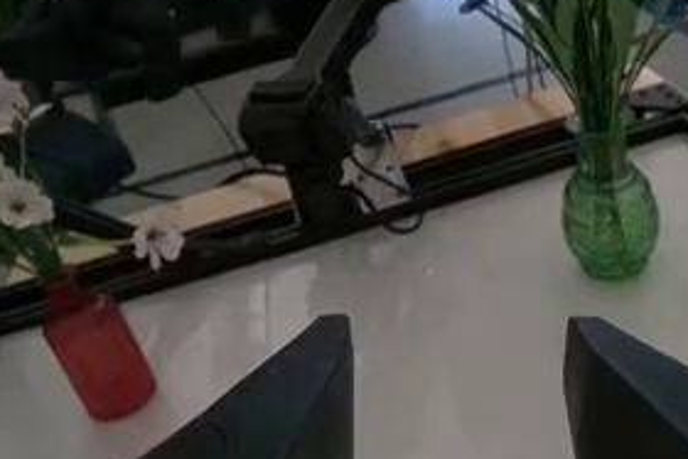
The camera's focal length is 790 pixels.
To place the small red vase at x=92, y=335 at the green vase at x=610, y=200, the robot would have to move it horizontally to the right in the image.
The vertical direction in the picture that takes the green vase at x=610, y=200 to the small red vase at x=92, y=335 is down.
